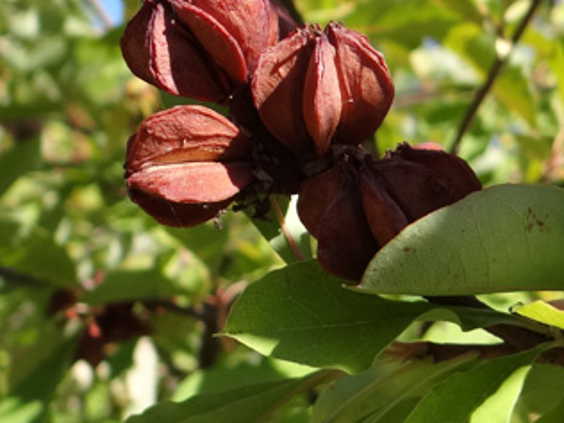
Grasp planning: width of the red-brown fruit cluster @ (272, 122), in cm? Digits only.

2.9

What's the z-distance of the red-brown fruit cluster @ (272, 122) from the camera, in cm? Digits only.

13.3

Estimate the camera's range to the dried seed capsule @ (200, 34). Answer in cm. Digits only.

13.7

